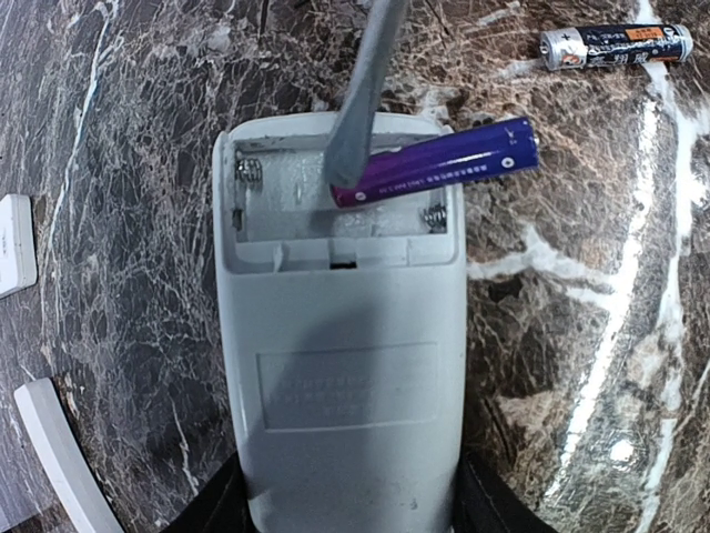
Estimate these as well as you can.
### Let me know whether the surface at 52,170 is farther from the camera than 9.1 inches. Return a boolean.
false

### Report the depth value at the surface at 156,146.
12.5 centimetres

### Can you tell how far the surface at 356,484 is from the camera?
7.8 centimetres

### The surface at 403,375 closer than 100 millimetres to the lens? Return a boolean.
true

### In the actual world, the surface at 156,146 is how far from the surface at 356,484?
12.8 centimetres

